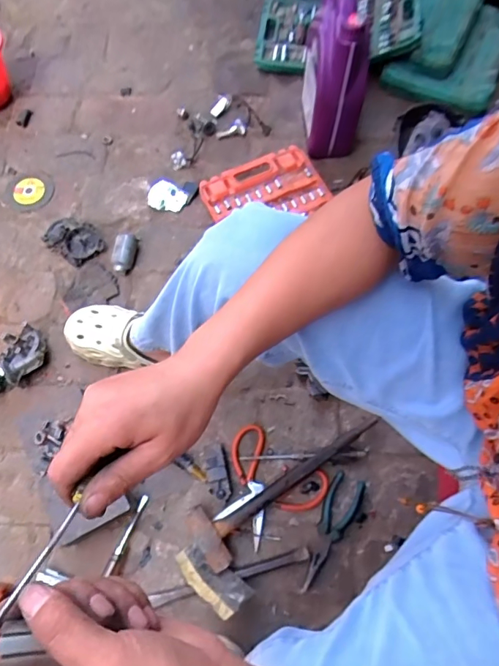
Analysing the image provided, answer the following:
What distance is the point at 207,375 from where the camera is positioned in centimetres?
32.6

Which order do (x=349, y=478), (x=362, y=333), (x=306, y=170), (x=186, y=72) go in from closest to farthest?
(x=362, y=333), (x=349, y=478), (x=306, y=170), (x=186, y=72)

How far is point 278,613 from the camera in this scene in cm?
72.3

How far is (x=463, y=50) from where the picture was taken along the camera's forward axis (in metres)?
1.010

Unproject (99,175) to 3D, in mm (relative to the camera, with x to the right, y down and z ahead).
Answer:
(-320, -337, 993)

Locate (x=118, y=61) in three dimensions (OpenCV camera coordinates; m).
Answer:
(-0.308, -0.642, 1.098)

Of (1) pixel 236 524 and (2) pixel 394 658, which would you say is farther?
(1) pixel 236 524

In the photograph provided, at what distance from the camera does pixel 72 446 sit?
0.287 m

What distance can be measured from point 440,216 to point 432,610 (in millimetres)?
324

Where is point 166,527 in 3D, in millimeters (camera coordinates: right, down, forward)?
(-138, 324, 775)

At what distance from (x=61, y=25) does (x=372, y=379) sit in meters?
1.158

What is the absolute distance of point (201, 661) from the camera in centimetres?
25.0

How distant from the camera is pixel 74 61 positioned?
108.2 cm

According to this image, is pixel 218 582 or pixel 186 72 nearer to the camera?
pixel 218 582

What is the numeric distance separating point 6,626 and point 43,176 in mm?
939

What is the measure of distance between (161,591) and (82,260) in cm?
61.2

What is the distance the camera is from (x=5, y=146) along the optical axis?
1005 mm

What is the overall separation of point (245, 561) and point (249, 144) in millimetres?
835

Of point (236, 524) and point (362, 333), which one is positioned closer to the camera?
point (362, 333)

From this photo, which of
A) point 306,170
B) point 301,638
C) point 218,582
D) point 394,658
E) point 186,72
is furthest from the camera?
point 186,72

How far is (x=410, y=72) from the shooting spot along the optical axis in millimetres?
1004

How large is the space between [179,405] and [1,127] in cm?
99.7

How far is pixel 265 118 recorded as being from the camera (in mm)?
1019
